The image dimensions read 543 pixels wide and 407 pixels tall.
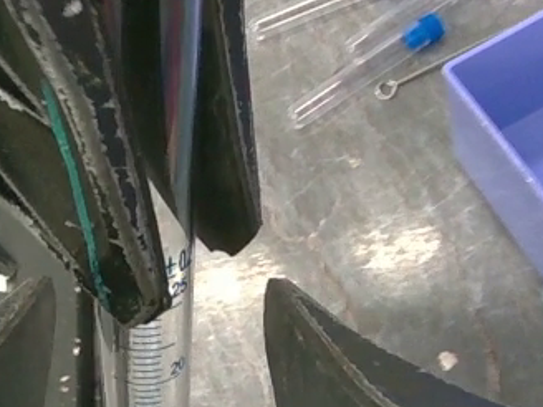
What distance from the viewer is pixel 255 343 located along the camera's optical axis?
29.8cm

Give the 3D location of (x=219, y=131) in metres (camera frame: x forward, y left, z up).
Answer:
(0.114, 0.009, 0.013)

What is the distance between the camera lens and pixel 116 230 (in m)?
0.097

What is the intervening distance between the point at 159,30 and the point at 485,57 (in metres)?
0.175

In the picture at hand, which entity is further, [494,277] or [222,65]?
[494,277]

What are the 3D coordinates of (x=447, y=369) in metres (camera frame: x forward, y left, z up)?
(0.274, -0.070, -0.067)

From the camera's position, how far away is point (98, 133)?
0.089m

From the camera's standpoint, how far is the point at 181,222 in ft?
0.369

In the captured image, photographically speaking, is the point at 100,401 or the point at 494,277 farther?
the point at 100,401

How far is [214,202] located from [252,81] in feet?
0.773

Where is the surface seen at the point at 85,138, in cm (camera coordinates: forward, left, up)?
(8.9, 2.6, 0.9)

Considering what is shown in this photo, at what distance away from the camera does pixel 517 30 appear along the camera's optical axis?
0.786 ft

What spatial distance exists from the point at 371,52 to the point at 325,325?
240mm

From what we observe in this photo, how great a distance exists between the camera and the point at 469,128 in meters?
0.253

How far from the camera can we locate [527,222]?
0.816 feet

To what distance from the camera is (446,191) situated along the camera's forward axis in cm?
30.1

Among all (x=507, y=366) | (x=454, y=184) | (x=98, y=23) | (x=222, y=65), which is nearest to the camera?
(x=98, y=23)

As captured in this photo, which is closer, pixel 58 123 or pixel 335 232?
pixel 58 123

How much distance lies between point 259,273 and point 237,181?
0.196 meters

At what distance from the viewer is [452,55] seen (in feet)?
1.046

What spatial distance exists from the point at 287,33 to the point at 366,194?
103mm

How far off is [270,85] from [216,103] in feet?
0.782

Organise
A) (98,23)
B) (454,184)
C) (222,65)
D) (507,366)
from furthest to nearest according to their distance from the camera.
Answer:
(454,184)
(507,366)
(222,65)
(98,23)
